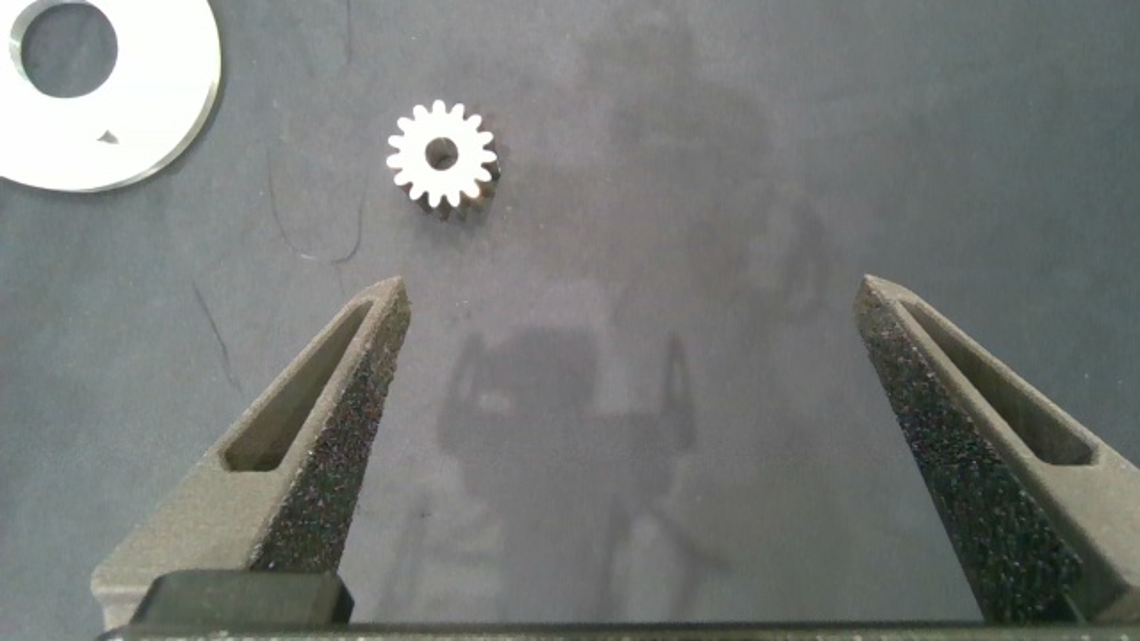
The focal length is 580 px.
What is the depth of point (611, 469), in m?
0.301
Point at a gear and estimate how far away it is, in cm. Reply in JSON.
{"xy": [440, 161], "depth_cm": 28.5}
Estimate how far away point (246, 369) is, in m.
0.291
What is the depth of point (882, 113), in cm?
31.2
